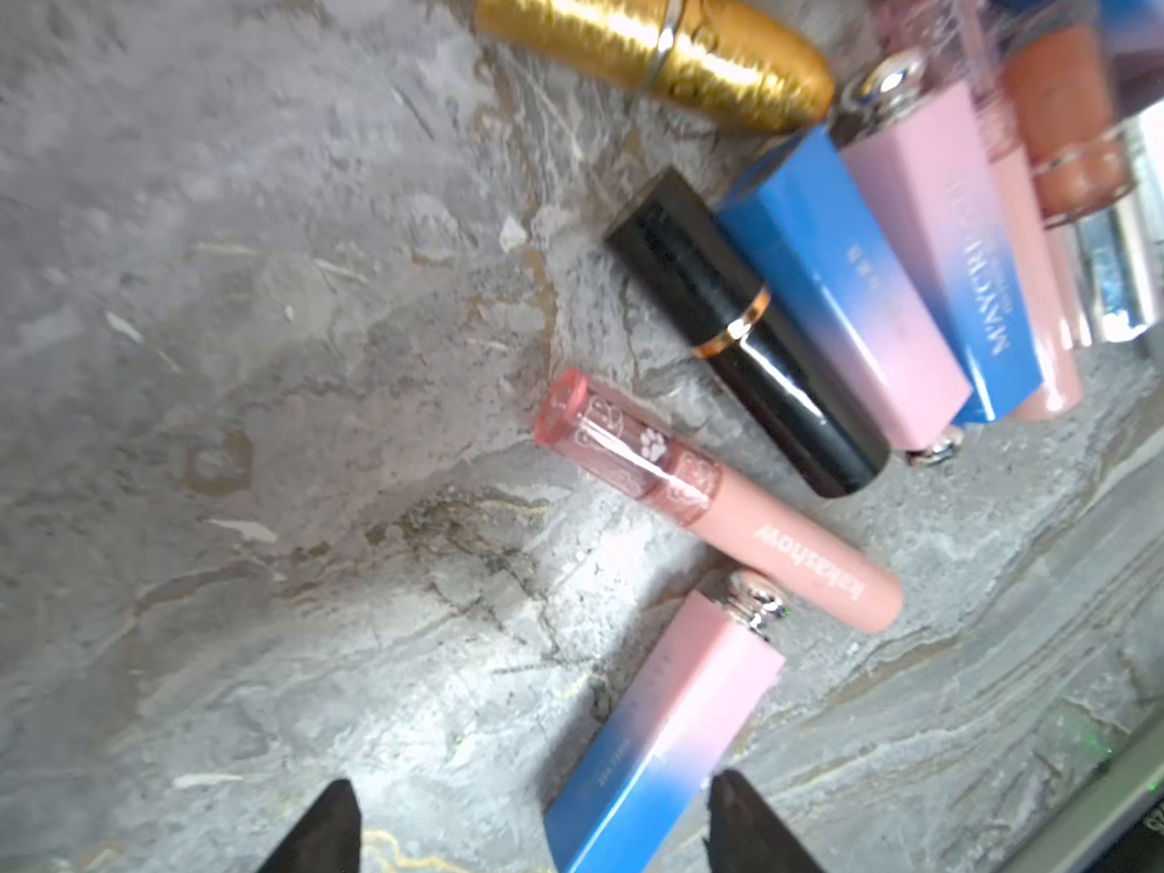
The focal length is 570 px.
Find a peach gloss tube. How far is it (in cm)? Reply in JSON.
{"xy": [592, 427], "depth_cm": 11.7}
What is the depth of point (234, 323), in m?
0.110
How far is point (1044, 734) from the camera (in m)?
0.192
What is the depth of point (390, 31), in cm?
10.8
